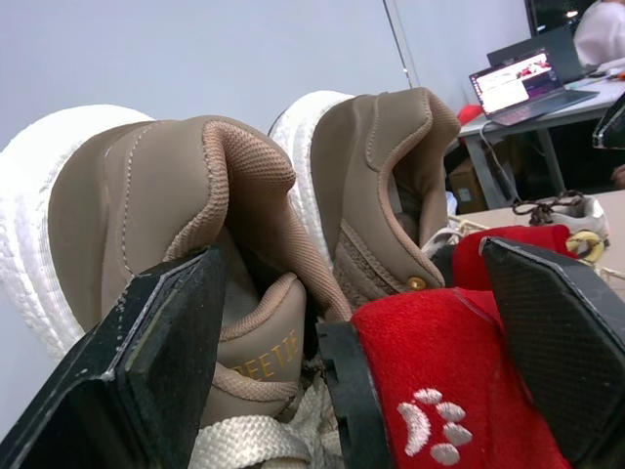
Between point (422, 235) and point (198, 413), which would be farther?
point (422, 235)

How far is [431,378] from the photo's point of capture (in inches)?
3.77

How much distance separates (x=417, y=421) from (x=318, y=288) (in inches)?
2.38

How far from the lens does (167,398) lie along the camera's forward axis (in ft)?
0.207

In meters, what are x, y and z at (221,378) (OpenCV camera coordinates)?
(-0.026, 0.041, 0.104)

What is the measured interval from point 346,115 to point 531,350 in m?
0.156

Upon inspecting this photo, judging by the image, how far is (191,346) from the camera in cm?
7.3

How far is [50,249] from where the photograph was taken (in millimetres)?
120

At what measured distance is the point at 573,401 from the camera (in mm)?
67

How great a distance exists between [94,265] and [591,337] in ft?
0.398

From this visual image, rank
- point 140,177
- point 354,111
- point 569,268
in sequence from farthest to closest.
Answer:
point 354,111 > point 140,177 > point 569,268

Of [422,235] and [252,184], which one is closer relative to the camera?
[252,184]

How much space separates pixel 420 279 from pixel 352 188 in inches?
2.17

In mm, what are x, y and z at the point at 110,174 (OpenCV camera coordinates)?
(-60, -16, 111)

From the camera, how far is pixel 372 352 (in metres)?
0.102

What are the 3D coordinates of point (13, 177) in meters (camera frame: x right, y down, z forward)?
(-0.102, -0.017, 0.125)

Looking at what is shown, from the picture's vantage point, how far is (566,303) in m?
0.068

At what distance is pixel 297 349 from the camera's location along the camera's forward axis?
134 millimetres

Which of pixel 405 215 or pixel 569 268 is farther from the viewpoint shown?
pixel 405 215

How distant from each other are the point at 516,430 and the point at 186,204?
0.096 m

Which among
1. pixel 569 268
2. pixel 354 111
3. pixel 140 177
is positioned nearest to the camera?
pixel 569 268

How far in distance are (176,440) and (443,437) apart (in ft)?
0.200

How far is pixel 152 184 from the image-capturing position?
0.099 metres
